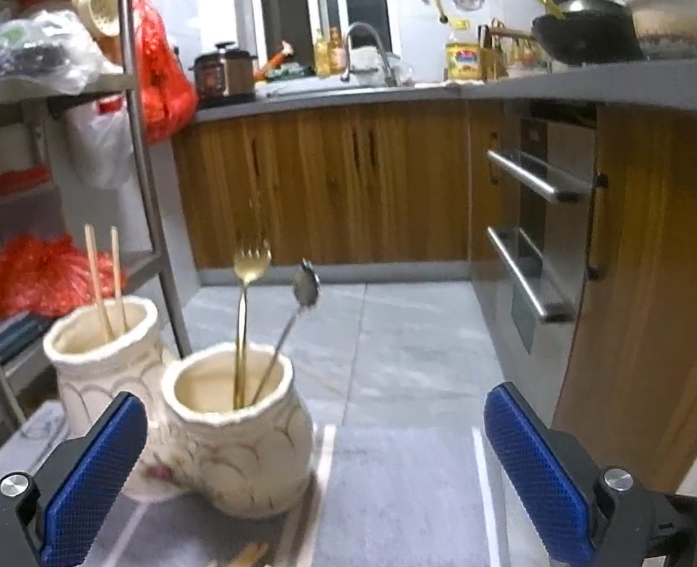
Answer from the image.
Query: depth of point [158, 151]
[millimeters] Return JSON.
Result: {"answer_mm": 1522}
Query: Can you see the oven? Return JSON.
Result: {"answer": true}
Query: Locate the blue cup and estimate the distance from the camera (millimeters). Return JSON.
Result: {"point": null, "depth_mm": null}
